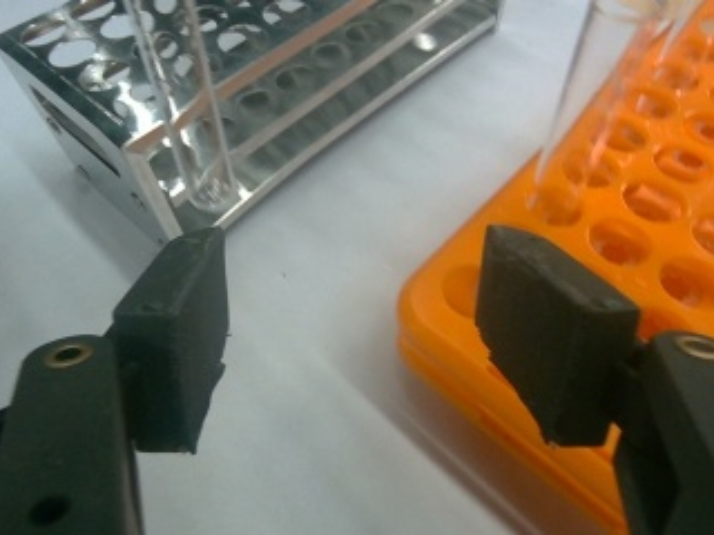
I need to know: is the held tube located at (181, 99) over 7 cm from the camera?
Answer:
Yes
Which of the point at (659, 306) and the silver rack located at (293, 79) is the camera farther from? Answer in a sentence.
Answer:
The silver rack located at (293, 79) sits farther back.
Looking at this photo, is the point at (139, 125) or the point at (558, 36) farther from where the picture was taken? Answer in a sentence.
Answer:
That's the point at (558, 36).
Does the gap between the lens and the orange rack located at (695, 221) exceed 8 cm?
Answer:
Yes
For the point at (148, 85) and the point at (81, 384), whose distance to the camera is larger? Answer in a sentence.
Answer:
The point at (148, 85) is the more distant one.
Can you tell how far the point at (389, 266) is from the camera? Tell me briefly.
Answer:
Approximately 21.0 cm.
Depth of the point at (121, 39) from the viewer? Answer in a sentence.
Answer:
Its depth is about 18.3 cm.
